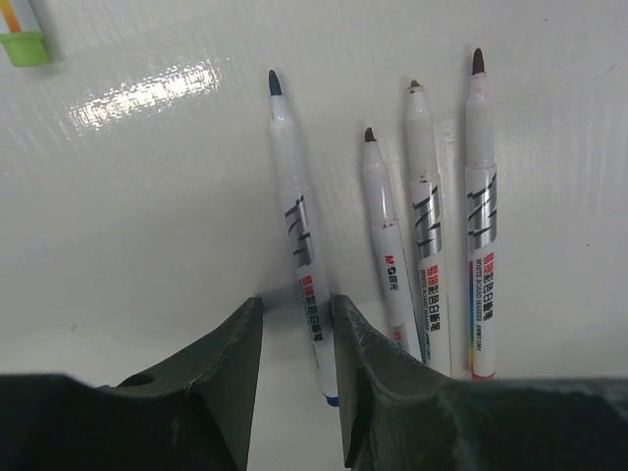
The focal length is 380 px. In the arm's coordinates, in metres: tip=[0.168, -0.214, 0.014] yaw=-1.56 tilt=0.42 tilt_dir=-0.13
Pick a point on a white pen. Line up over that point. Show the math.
White pen: at (419, 130)
Spot straight below the gripper: (297, 303)
Offset right in the image ≈ 0.039 m
Offset up in the image ≈ 0.066 m
Image right, in the arm's axes = (cos(yaw), sin(yaw)) = (cos(-1.56), sin(-1.56)) = (0.011, -1.000)
Image up, in the arm's axes = (-sin(yaw), cos(yaw)) = (1.000, 0.011)
Move = offset right × image right + offset up × image up = 0.039 × (0.011, -1.000) + 0.066 × (1.000, 0.011) = (0.066, -0.038) m
Goal = tip + move = (0.168, -0.214) + (0.066, -0.038) = (0.234, -0.252) m
Distance to move = √(0.066² + (-0.038)²) = 0.076 m
Lined up before moving (within 0.02 m)? 0.076 ≥ 0.02, so no
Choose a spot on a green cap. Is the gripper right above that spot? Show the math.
Green cap: at (25, 49)
Spot straight below the gripper: (297, 303)
Offset right in the image ≈ -0.073 m
Offset up in the image ≈ 0.087 m
Image right, in the arm's axes = (cos(yaw), sin(yaw)) = (cos(-1.56), sin(-1.56)) = (0.011, -1.000)
Image up, in the arm's axes = (-sin(yaw), cos(yaw)) = (1.000, 0.011)
Move = offset right × image right + offset up × image up = -0.073 × (0.011, -1.000) + 0.087 × (1.000, 0.011) = (0.086, 0.074) m
Goal = tip + move = (0.168, -0.214) + (0.086, 0.074) = (0.254, -0.140) m
Distance to move = √(0.086² + 0.074²) = 0.113 m
Lined up (within 0.02 m)? 0.113 ≥ 0.02, so no
